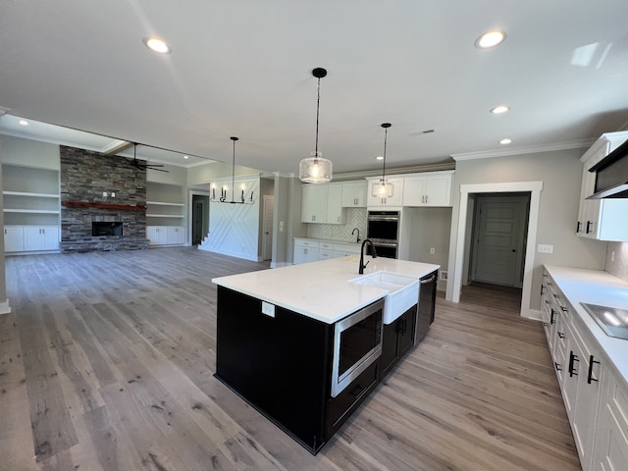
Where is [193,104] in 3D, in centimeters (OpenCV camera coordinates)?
(-130, -142, 285)

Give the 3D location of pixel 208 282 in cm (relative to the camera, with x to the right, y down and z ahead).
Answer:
(-217, 96, 541)

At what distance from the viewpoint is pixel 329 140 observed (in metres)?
3.99

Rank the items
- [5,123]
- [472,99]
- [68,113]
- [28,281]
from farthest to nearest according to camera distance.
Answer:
[5,123]
[28,281]
[68,113]
[472,99]

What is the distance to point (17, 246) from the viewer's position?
7.31 m

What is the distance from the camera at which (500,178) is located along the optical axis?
13.8 feet

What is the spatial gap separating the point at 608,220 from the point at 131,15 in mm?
4334

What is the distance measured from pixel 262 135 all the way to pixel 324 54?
2165mm

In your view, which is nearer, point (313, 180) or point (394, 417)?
point (394, 417)

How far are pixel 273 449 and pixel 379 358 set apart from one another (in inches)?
39.3

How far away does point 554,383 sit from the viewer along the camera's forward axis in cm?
239

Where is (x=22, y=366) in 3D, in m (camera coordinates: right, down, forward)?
(-2.59, 1.16, 2.33)

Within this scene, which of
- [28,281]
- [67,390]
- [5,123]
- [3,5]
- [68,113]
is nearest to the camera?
[3,5]

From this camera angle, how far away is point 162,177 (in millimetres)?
9875

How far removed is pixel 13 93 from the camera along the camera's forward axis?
2.69 metres

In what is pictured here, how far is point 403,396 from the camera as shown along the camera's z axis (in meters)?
2.16

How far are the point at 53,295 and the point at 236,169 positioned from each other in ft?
18.5

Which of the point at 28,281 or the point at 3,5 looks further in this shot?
the point at 28,281

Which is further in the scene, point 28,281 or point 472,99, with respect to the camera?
point 28,281

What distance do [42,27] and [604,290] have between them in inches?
191

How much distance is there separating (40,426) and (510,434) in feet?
10.3

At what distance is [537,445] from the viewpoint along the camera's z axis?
1.71 m

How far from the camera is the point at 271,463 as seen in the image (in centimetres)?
152
